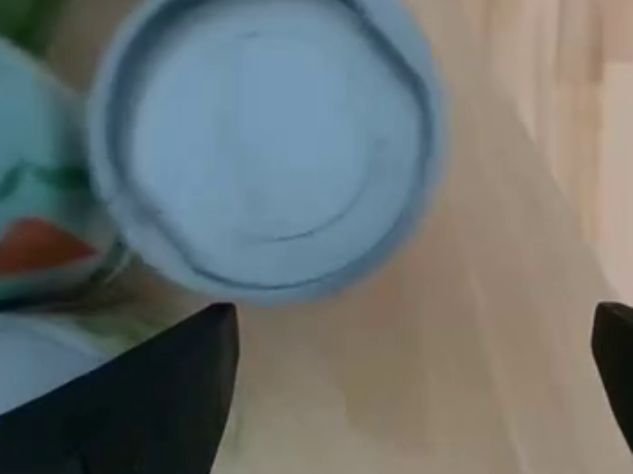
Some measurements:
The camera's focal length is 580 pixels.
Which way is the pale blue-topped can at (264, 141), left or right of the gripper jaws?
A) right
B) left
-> B
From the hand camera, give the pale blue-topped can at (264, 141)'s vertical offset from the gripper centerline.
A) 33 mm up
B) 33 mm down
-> A
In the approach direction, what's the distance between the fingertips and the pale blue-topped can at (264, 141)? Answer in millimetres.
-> 8 mm
